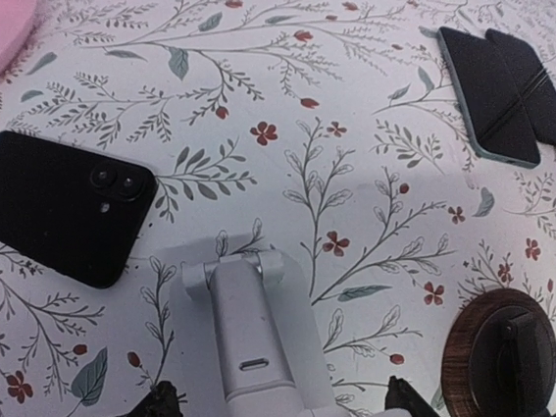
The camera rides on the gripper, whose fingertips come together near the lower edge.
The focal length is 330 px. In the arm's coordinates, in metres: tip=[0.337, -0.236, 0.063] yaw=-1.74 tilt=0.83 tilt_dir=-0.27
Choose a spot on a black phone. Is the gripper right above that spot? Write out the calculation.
Black phone: pixel (69, 206)
Where the gripper would land: (281, 400)
Offset right in the image ≈ -0.115 m
Offset up in the image ≈ 0.085 m
Image right, in the arm's axes = (cos(yaw), sin(yaw)) = (cos(-1.74), sin(-1.74)) = (-0.168, -0.986)
Image up, in the arm's axes = (-sin(yaw), cos(yaw)) = (0.986, -0.168)
Move = offset right × image right + offset up × image up = -0.115 × (-0.168, -0.986) + 0.085 × (0.986, -0.168) = (0.103, 0.099) m
Target = tip + move = (0.337, -0.236) + (0.103, 0.099) = (0.440, -0.137) m
Length of the move = √(0.103² + 0.099²) = 0.143 m
Lined up (within 0.02 m)? 0.143 ≥ 0.02, so no
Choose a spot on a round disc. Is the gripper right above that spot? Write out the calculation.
Round disc: pixel (478, 390)
Where the gripper would land: (281, 400)
Offset right in the image ≈ 0.109 m
Offset up in the image ≈ -0.013 m, after correcting for the viewing angle (in raw pixels, the point is above the landing spot)
Image right, in the arm's axes = (cos(yaw), sin(yaw)) = (cos(-1.74), sin(-1.74)) = (-0.168, -0.986)
Image up, in the arm's axes = (-sin(yaw), cos(yaw)) = (0.986, -0.168)
Move = offset right × image right + offset up × image up = 0.109 × (-0.168, -0.986) + (-0.013) × (0.986, -0.168) = (-0.031, -0.105) m
Target = tip + move = (0.337, -0.236) + (-0.031, -0.105) = (0.306, -0.341) m
Length of the move = √((-0.031)² + (-0.105)²) = 0.109 m
Lined up (within 0.02 m)? 0.109 ≥ 0.02, so no
